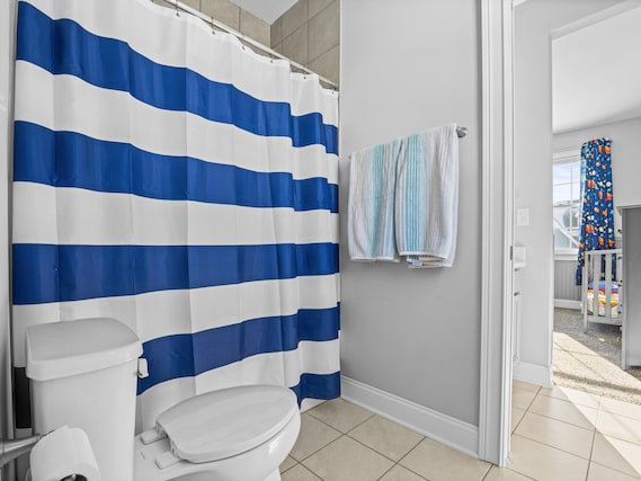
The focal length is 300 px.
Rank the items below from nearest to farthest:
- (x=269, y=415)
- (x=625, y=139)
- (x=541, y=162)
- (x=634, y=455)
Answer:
(x=269, y=415)
(x=634, y=455)
(x=541, y=162)
(x=625, y=139)

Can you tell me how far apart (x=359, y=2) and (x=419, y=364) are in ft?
6.42

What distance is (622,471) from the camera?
1.22 meters

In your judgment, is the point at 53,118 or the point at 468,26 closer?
the point at 53,118

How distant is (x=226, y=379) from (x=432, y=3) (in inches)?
76.1

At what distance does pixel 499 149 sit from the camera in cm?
125

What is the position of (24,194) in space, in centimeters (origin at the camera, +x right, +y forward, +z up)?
(-81, 82, 13)

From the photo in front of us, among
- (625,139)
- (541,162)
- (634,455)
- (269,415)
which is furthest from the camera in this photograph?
(625,139)

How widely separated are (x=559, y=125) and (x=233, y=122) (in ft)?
15.6

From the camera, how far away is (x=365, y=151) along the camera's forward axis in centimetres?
160

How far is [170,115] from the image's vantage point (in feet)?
3.79

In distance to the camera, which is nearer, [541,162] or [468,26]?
[468,26]

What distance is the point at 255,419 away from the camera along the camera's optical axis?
837 millimetres

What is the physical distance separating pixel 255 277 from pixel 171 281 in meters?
0.37

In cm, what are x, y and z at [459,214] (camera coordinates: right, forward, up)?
(62, 136, 11)

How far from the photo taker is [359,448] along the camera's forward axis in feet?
4.38

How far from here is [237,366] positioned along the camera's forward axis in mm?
1326

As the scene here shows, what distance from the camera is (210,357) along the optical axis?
1228 mm

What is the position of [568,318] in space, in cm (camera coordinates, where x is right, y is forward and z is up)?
(293, 364, -92)

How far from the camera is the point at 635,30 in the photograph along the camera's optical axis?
237 centimetres

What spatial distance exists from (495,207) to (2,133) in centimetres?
155

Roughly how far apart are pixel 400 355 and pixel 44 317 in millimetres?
1420
